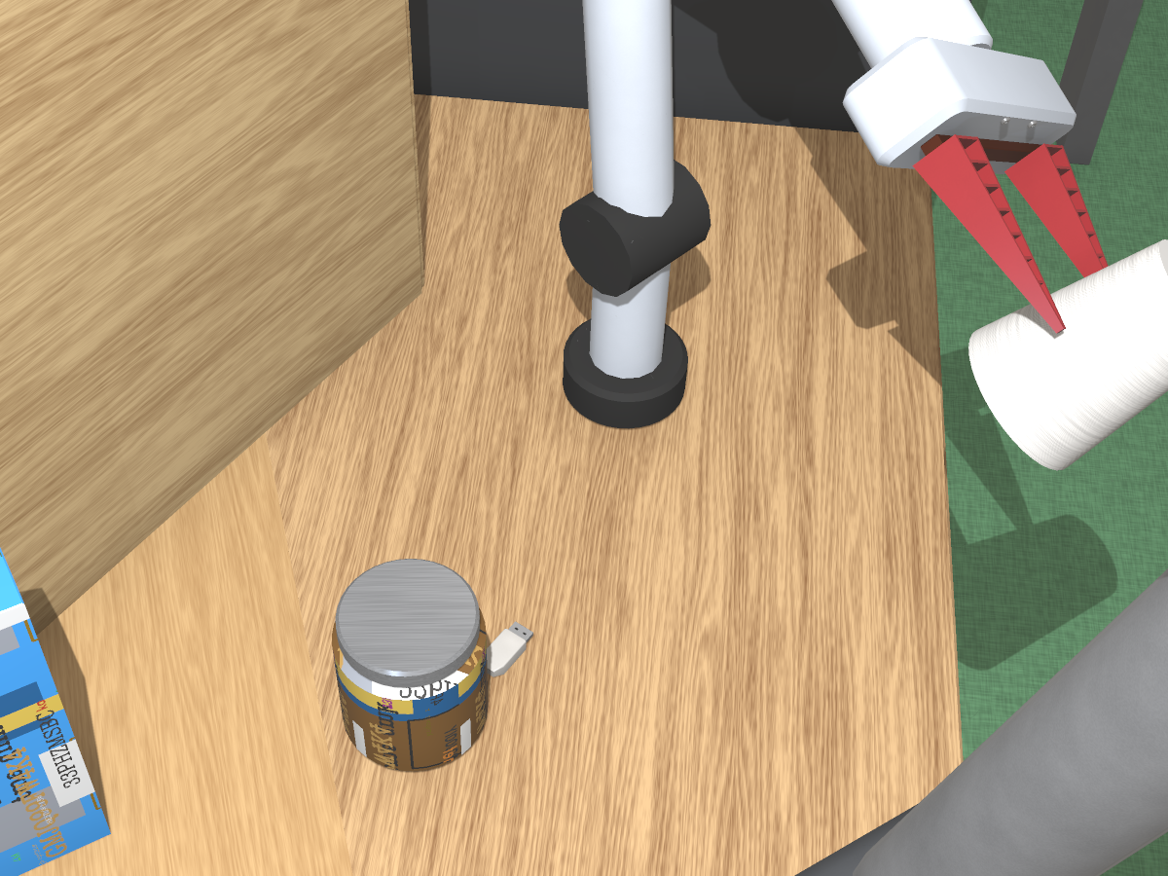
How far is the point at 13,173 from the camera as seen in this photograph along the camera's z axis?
2.754 ft

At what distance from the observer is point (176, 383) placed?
1.038 m

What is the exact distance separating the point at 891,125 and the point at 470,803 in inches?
17.72

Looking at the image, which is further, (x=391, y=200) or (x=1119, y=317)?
(x=391, y=200)

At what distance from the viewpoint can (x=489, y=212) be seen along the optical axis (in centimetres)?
130.6

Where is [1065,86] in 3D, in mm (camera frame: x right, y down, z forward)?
(726, -531, 2541)

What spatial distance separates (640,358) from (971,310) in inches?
50.97

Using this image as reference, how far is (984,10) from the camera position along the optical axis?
279.6 cm

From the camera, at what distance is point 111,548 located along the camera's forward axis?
106.1 cm

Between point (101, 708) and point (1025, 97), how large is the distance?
0.628 meters

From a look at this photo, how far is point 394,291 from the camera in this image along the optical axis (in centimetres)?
121.0

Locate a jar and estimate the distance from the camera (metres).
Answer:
[411, 664], 0.910 metres

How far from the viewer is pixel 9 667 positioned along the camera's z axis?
2.649 feet

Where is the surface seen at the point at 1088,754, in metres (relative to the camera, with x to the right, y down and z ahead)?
(0.151, 0.095, 0.503)

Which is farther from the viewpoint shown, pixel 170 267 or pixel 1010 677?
pixel 1010 677

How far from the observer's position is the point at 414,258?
1.212 meters

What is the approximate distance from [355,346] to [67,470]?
0.269 m

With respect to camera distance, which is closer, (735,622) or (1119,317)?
(1119,317)
